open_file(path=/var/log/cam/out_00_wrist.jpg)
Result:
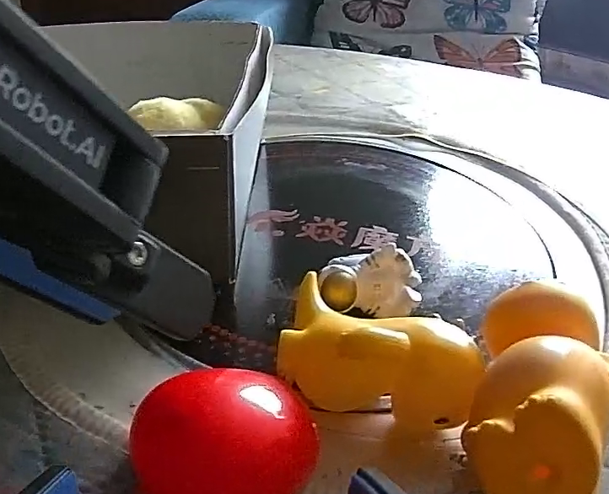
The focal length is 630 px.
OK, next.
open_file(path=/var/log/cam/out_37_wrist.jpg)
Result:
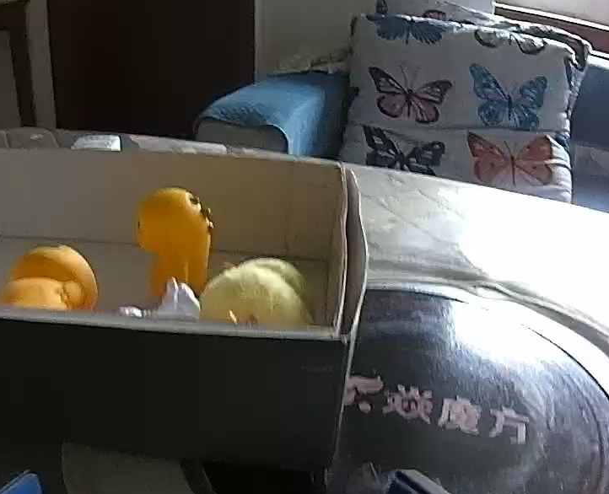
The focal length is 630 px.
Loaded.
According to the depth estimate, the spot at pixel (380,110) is 161.0 cm from the camera.
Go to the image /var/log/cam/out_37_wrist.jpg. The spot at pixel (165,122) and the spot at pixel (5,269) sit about 214.0 cm from each other.
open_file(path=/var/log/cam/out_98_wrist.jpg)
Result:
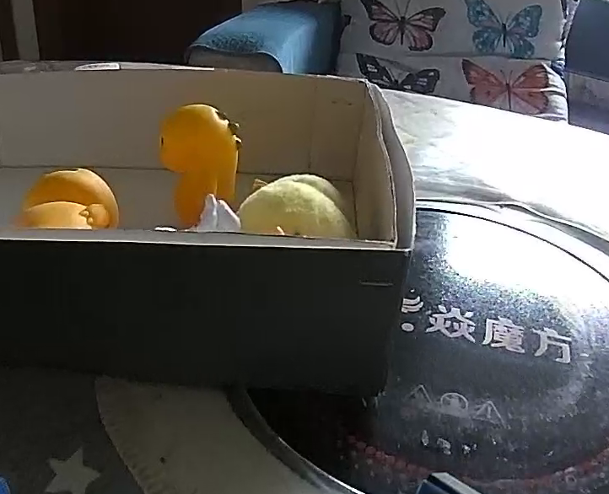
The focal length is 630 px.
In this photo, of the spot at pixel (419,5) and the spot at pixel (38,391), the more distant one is the spot at pixel (419,5).
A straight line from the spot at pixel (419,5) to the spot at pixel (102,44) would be 139.7 cm long.
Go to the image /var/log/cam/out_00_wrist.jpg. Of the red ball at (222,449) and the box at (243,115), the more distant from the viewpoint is the box.
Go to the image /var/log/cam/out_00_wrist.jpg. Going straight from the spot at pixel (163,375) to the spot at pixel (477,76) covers 45.8 cm.
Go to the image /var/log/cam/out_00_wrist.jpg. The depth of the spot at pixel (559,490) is 14.9 cm.
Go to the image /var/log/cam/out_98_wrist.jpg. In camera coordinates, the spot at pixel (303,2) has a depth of 160.3 cm.
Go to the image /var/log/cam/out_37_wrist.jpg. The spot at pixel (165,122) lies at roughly 242.2 cm from the camera.
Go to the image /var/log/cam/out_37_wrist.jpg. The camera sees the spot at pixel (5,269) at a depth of 37.4 cm.
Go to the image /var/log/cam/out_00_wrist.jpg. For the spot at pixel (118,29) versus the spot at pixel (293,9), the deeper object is the spot at pixel (293,9).
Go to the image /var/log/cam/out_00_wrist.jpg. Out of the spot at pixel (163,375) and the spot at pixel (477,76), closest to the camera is the spot at pixel (163,375).
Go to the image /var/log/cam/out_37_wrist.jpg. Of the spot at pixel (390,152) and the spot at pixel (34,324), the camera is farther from the spot at pixel (390,152).
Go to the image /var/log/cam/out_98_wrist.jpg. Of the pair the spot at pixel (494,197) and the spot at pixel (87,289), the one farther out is the spot at pixel (494,197).
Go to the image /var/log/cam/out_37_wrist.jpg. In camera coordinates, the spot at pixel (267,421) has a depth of 23.5 cm.
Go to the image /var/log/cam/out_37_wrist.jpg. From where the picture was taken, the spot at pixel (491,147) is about 152.6 cm away.
